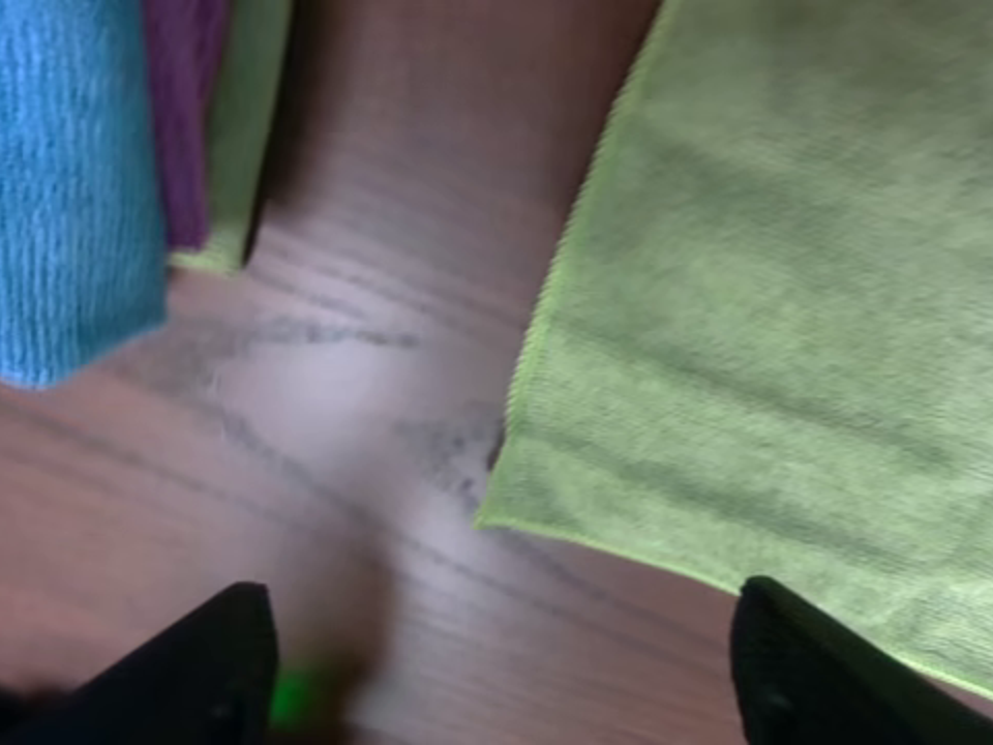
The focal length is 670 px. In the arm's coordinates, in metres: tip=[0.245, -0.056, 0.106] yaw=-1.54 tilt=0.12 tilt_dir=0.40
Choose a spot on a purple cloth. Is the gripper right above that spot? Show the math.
Purple cloth: pixel (193, 54)
Going straight down, the gripper lands at: (507, 354)
Gap right in the image ≈ -0.070 m
Gap up in the image ≈ 0.080 m
Image right, in the arm's axes = (cos(yaw), sin(yaw)) = (cos(-1.54), sin(-1.54)) = (0.031, -1.000)
Image up, in the arm's axes = (-sin(yaw), cos(yaw)) = (1.000, 0.031)
Move = gap right × image right + gap up × image up = -0.070 × (0.031, -1.000) + 0.080 × (1.000, 0.031) = (0.078, 0.072) m
Goal = tip + move = (0.245, -0.056) + (0.078, 0.072) = (0.323, 0.016) m
Distance to move = √(0.078² + 0.072²) = 0.106 m
Lined up (within 0.02 m)? 0.106 ≥ 0.02, so no
